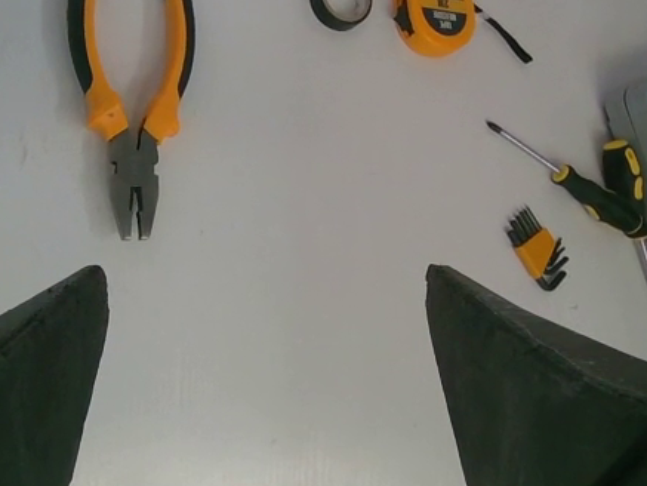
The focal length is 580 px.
range to the surface at <88, 362> (centimeters) = 13.0
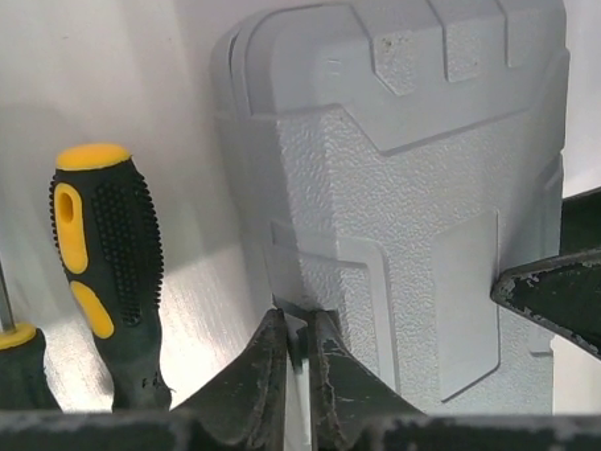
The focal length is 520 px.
range to the surface at <293, 303> (centimeters) = 14.6
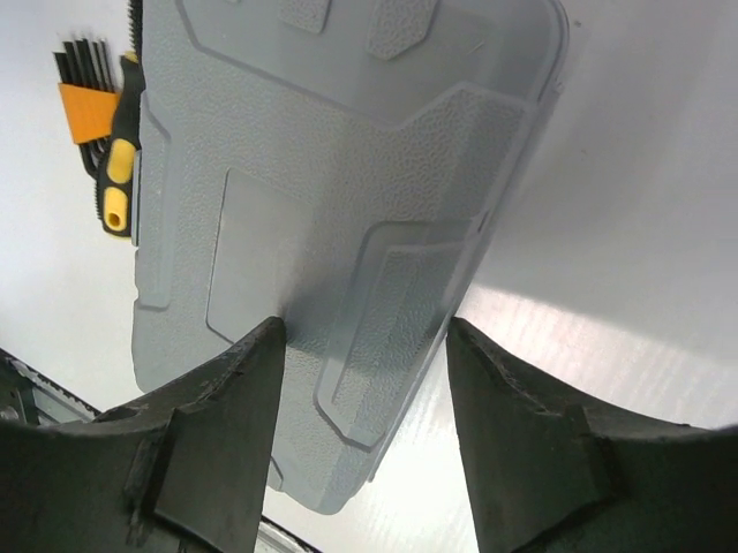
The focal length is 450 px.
range to the surface at <180, 392> (centimeters) = 8.6
